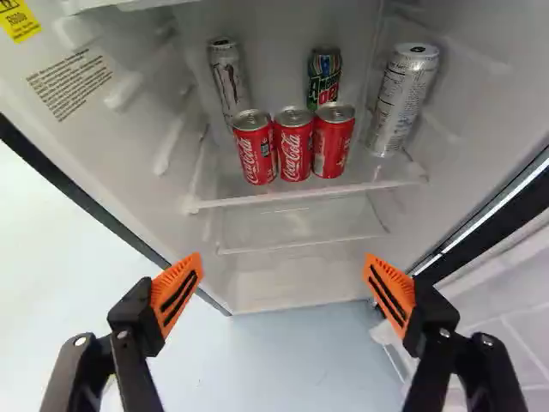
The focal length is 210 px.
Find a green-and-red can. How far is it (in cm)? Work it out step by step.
Position in the image: (324, 78)
Endpoints: (308, 78), (339, 79)
Span in pixels = sqrt((339 - 308)^2 + (79 - 78)^2) = 31 px
True span ≈ 6.0 cm
Depth = focal length * true span / span in pixels = 210 * 6.0 / 31 = 40.6 cm
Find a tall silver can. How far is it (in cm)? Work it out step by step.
Position in the image: (404, 98)
Endpoints: (379, 90), (420, 107)
Span in pixels = sqrt((420 - 379)^2 + (107 - 90)^2) = 44 px
True span ≈ 6.3 cm
Depth = focal length * true span / span in pixels = 210 * 6.3 / 44 = 30.1 cm
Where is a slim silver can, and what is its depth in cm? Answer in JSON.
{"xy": [227, 78], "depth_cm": 34.9}
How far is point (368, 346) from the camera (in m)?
0.522
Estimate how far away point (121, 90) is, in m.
0.208
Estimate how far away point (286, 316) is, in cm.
57.4
